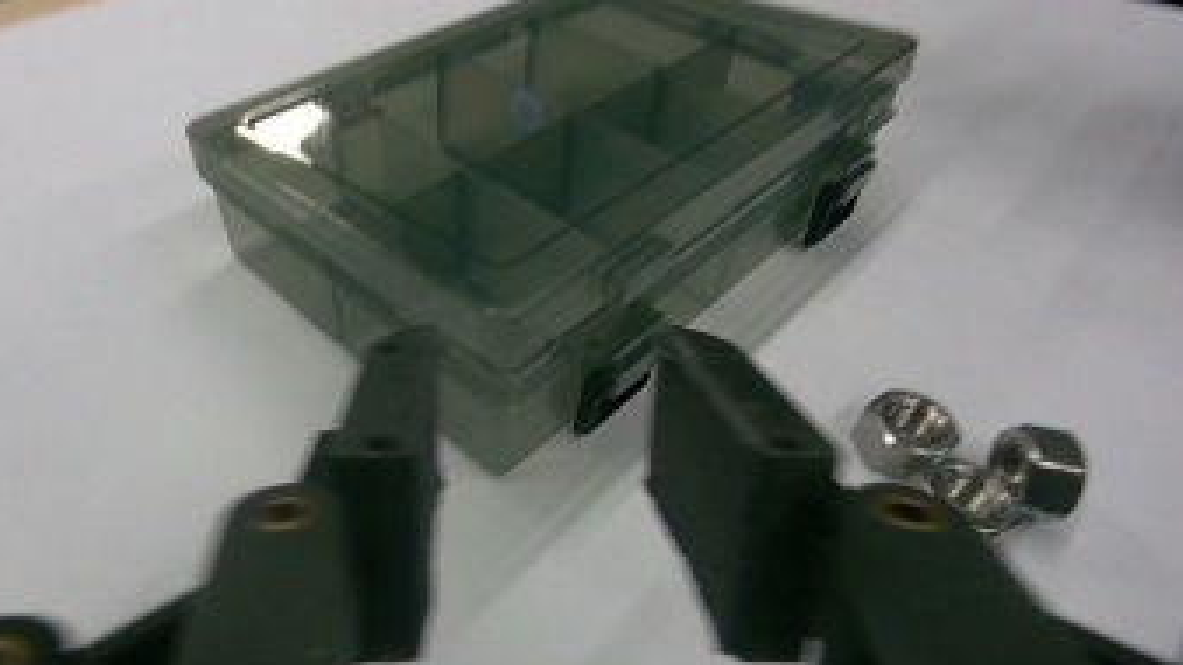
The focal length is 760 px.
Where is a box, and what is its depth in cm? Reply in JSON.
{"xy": [533, 141], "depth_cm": 23.4}
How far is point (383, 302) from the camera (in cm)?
18.1
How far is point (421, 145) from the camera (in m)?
0.22
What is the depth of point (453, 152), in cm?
28.9
